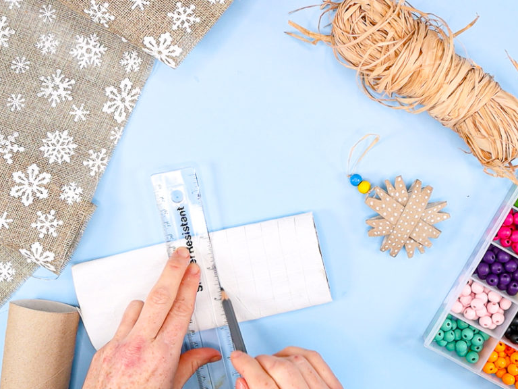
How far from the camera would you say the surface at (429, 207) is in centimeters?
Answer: 45.0cm
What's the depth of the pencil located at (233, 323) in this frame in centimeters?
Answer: 42.4cm
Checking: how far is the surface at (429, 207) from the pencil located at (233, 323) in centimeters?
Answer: 16.5cm
